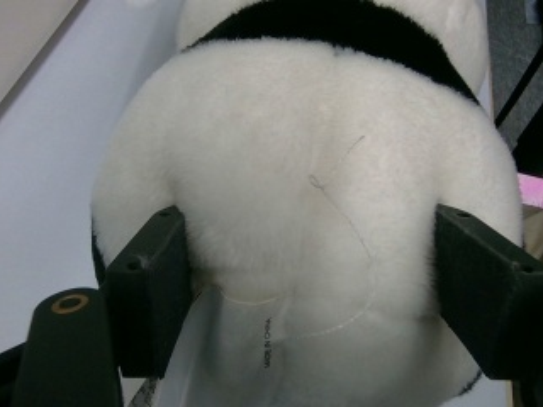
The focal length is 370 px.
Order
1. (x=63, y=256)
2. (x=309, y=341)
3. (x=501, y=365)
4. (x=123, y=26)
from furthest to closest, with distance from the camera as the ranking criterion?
(x=123, y=26)
(x=63, y=256)
(x=309, y=341)
(x=501, y=365)

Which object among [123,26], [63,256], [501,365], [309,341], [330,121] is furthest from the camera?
[123,26]

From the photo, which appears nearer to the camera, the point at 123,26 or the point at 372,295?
the point at 372,295

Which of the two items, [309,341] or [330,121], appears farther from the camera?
[330,121]

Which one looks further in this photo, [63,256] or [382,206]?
[63,256]

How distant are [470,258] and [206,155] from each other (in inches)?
2.85

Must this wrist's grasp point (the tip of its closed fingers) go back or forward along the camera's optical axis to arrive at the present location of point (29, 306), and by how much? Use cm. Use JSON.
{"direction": "forward", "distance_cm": 7.6}

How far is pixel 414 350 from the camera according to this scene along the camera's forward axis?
91 mm

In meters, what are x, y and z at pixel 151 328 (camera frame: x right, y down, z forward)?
(-0.023, 0.024, 0.070)

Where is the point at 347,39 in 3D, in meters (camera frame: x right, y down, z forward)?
(0.022, -0.048, 0.108)

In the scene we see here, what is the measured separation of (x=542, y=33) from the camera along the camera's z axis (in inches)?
45.65

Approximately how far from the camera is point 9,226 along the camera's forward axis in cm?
20.4

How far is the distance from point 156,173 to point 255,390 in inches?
2.48

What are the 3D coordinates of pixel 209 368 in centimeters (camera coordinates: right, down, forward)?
(-1.6, 4.3, 9.6)

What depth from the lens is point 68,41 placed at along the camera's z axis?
0.822ft

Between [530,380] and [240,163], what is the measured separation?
8.5 cm

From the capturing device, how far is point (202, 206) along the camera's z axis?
0.094m

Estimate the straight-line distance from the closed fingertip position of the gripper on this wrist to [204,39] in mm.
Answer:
68

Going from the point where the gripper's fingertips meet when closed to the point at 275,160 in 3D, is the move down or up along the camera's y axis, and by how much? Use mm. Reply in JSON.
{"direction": "up", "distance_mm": 20}

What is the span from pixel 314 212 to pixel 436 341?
4.5 centimetres

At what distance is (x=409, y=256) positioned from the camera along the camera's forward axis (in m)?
0.090

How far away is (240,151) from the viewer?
11.1cm

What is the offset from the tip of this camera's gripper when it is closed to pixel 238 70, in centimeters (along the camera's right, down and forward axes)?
(-2.2, -5.1, 0.7)

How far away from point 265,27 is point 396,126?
51 mm

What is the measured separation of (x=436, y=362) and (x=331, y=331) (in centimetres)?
3.0

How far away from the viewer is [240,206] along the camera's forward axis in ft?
0.306

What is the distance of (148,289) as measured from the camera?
0.226 feet
